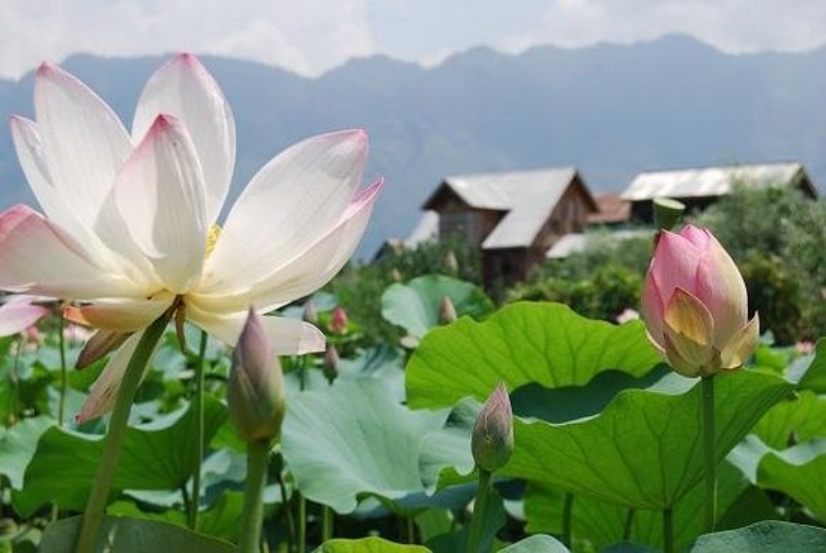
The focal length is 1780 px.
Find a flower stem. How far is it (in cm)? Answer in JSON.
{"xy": [200, 433], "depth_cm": 192.7}
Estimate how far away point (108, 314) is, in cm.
136.5
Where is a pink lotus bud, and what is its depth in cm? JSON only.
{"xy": [697, 304], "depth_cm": 158.1}
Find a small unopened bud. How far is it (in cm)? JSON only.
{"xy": [256, 383], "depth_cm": 121.0}
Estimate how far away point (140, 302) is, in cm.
136.9
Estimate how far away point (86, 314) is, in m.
1.37
